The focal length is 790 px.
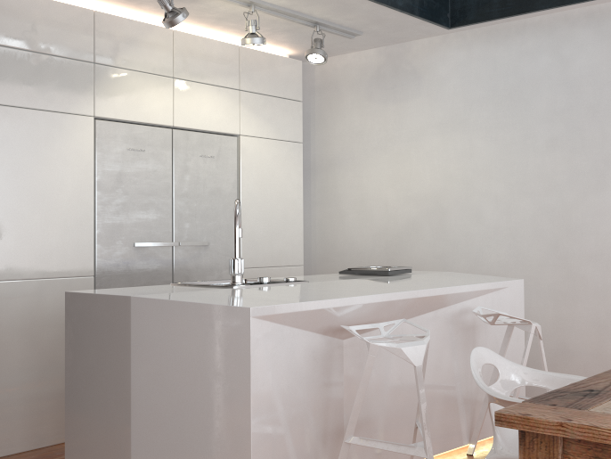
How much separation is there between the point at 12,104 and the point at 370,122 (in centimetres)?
255

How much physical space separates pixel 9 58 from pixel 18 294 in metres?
1.24

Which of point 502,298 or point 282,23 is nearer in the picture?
point 502,298

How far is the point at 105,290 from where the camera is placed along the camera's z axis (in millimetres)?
3392

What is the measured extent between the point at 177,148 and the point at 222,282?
1.37 metres

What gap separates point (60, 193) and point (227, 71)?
4.95 ft

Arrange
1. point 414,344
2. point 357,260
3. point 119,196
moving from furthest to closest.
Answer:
point 357,260 → point 119,196 → point 414,344

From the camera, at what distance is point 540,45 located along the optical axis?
16.0 feet

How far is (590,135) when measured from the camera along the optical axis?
4.67m

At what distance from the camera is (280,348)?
3.02m

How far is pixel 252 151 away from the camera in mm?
5531

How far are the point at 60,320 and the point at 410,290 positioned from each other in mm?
2012

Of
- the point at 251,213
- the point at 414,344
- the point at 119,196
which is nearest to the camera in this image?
the point at 414,344

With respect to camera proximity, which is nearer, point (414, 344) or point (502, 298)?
point (414, 344)

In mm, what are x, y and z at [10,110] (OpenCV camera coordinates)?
(-1549, -629, 4245)

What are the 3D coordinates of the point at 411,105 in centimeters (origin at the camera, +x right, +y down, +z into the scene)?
(76, -88, 555)

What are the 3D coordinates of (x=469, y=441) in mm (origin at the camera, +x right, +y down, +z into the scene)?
(845, 1090, 4037)

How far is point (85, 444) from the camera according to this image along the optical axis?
10.8ft

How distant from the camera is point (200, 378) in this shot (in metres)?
2.95

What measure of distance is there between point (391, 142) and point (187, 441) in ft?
10.6

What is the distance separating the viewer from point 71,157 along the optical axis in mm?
4504

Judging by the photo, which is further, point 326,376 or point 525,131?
point 525,131

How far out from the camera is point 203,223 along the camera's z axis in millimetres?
5216
